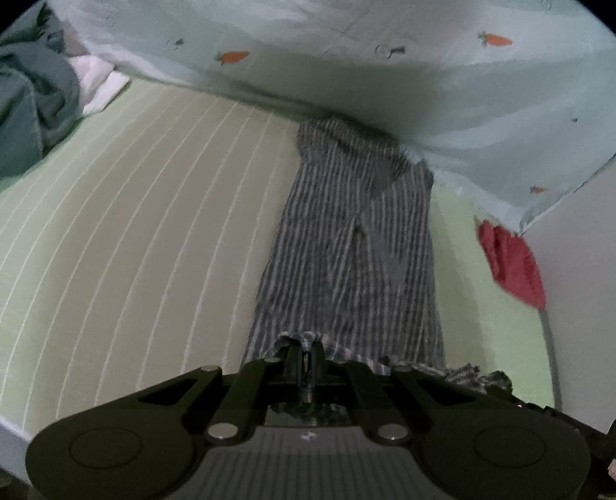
the pale blue quilt at (385,77) further from lens than the green grid-patterned bed at (135,231) Answer: Yes.
How far is it from the green grid-patterned bed at (135,231) over to the spot at (335,91) in millimeters? Reply in plain English. Answer: The straight-line distance between the green grid-patterned bed at (135,231) and the spot at (335,91) is 458 mm.
Give me the range from the camera to the blue-and-white plaid shirt at (354,239). (in millimeters) Reply in plain English. Answer: From the lens, the blue-and-white plaid shirt at (354,239) is about 370 mm away.
Are the camera and the spot at (266,36) separated by more than 300 mm? Answer: Yes.
the spot at (223,131) further from lens than the spot at (335,91) Answer: No.
